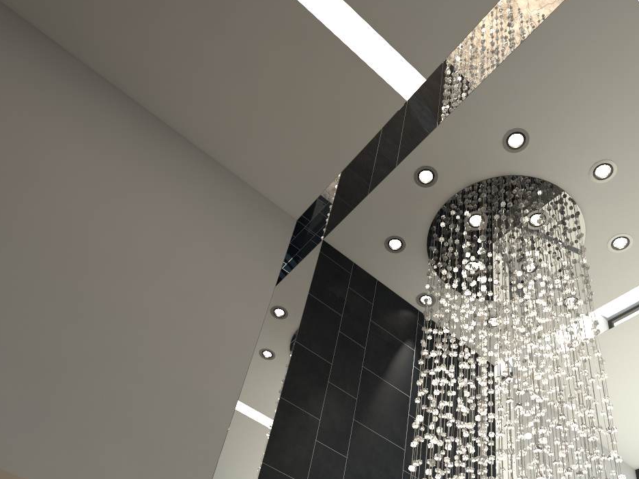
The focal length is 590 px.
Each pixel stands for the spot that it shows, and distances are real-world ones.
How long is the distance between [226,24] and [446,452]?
12.1 ft

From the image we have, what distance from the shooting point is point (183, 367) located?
377 centimetres

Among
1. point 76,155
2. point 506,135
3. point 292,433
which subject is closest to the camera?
point 292,433

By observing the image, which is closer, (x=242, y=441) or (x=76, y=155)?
(x=242, y=441)

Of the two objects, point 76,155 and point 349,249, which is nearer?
point 76,155

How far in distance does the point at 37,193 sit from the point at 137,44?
4.83 feet

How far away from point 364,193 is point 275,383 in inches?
73.6

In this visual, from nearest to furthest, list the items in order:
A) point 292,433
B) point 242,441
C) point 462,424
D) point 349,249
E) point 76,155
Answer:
point 462,424 → point 242,441 → point 292,433 → point 76,155 → point 349,249

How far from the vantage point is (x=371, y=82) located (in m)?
4.64

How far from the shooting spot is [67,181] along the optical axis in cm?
414

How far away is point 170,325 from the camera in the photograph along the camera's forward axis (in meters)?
3.91

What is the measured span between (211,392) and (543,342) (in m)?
3.61

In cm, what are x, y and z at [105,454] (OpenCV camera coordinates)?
(-119, 116, 310)

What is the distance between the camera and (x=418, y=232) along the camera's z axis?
5.32 meters

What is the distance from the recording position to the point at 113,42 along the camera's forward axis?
15.8 ft

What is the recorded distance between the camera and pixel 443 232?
5.27m

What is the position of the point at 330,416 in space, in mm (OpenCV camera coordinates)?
(79, 1310, 4280)

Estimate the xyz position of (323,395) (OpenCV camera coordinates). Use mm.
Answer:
(33, 1169, 4373)

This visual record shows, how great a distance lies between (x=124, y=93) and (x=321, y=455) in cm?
321

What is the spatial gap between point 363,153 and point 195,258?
1.59m

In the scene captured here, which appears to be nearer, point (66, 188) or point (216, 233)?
point (66, 188)

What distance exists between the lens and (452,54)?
4.44 meters

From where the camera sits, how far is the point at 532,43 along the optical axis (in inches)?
169
